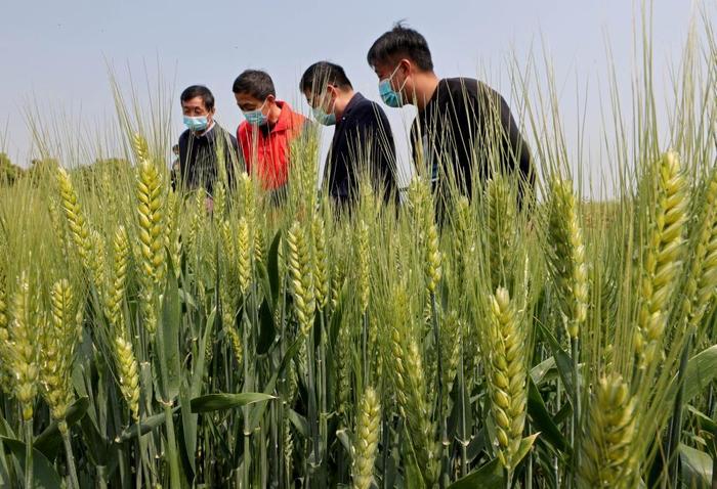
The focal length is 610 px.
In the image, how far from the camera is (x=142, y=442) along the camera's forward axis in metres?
1.01

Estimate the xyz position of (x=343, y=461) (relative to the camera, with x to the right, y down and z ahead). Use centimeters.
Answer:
(-3, 44, 121)

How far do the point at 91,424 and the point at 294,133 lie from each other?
96 cm

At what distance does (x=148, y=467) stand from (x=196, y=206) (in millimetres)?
960

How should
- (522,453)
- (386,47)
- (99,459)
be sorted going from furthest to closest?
(386,47) > (99,459) > (522,453)

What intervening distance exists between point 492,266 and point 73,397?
2.31 feet

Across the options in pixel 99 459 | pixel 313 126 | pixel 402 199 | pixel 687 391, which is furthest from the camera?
pixel 313 126

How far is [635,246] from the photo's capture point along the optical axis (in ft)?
2.41

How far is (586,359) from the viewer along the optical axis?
676mm

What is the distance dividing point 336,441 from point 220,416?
11.2 inches

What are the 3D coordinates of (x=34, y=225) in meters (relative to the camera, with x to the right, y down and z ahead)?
(-0.67, -0.04, 1.26)

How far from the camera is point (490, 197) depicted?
1065 mm

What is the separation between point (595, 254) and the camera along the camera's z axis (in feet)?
2.72

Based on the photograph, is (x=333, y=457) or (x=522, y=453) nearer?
(x=522, y=453)

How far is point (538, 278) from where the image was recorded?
1.19 metres

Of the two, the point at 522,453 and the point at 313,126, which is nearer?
the point at 522,453

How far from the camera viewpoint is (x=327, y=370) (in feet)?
4.25

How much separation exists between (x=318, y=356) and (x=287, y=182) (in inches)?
22.3

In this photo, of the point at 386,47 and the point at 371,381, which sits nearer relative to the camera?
the point at 371,381

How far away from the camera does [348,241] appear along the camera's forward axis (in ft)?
4.81

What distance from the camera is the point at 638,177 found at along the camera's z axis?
76 centimetres

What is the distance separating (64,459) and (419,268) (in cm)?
95

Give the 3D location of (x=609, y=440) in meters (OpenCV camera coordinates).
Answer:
(0.23, 0.18, 0.56)
